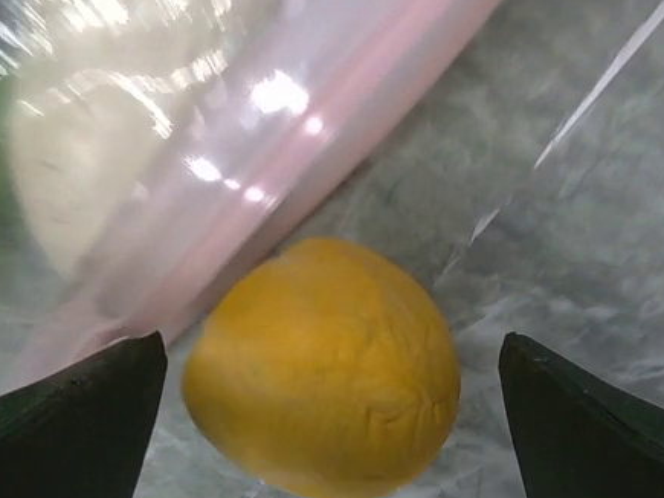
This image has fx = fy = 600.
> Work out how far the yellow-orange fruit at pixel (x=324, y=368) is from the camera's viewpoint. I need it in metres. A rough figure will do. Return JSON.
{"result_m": 0.12}
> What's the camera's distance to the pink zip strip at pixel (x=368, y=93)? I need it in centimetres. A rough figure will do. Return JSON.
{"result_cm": 16}
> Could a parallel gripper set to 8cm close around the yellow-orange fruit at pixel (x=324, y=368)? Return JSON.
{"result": true}
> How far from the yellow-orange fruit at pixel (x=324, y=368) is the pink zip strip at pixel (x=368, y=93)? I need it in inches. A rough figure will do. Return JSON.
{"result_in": 3}
